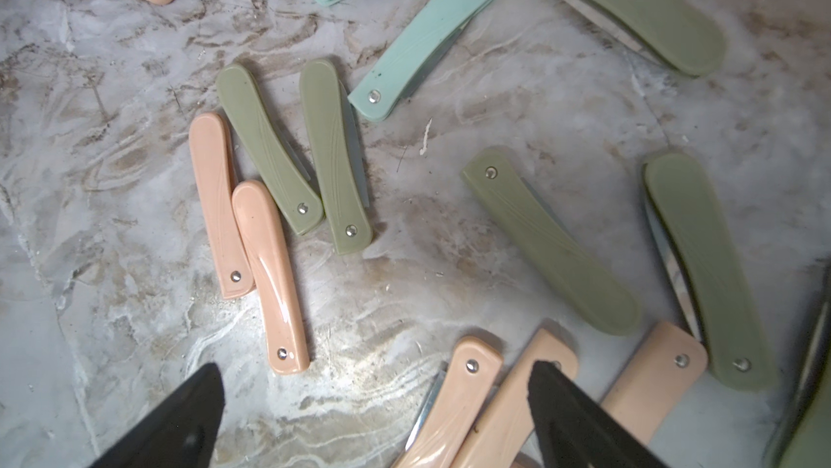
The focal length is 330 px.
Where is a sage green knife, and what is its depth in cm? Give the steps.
Position in the image: (575, 273)
Opposite edges: (531, 264), (566, 232)
Span in pixels = sqrt((566 - 531)**2 + (264 - 232)**2) = 47 px
Real span ~ 2.1 cm
Depth = focal length * real span / span in pixels = 330 * 2.1 / 47 = 14.7 cm
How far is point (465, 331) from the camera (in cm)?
16.7
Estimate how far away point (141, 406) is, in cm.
19.7
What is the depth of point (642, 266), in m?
0.154
